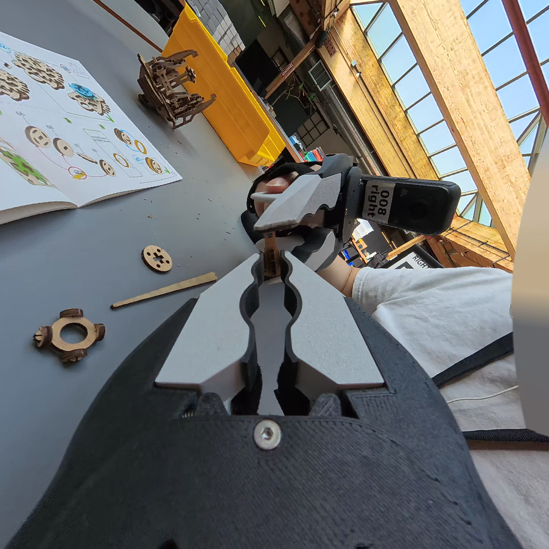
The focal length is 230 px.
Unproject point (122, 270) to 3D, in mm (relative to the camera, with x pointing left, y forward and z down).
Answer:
(101, 153, -3)

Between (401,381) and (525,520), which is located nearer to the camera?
(401,381)

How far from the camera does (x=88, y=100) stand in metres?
0.218

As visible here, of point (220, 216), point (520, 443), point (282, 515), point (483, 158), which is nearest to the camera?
point (282, 515)

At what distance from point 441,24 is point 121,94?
4.866 m

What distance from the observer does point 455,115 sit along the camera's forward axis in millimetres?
3434

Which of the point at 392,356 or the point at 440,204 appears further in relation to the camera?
the point at 440,204

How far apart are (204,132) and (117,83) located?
0.195 meters

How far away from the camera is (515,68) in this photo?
3757 millimetres

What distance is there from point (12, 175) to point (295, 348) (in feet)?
0.525

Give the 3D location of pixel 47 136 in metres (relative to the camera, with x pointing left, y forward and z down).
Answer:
(0.154, 0.156, -0.094)

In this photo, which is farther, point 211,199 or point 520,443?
point 211,199

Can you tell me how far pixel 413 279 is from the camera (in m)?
0.375

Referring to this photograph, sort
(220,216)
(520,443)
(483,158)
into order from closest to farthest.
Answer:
1. (520,443)
2. (220,216)
3. (483,158)

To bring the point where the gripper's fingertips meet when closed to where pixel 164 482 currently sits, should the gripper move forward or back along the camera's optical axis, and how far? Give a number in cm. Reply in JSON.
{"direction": "back", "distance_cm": 10.9}

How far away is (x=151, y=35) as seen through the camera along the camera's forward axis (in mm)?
519

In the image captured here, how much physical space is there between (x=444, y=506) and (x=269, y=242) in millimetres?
119

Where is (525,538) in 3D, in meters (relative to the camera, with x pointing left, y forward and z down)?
(-0.164, 0.150, 0.172)

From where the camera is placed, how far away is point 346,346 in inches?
2.93

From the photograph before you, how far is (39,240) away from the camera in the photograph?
12.3 cm

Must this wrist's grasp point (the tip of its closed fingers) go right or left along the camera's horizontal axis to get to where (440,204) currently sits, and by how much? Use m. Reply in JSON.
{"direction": "right", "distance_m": 0.137}

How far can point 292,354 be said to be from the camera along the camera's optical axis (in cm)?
7.2

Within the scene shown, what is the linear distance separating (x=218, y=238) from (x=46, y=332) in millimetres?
195

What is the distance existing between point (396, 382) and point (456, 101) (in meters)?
4.942

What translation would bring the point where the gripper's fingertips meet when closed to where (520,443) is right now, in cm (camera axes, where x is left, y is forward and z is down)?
(-19.3, 2.8, 14.7)

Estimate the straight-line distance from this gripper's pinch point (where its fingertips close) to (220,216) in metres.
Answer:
0.190

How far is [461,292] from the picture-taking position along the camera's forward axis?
1.022 ft
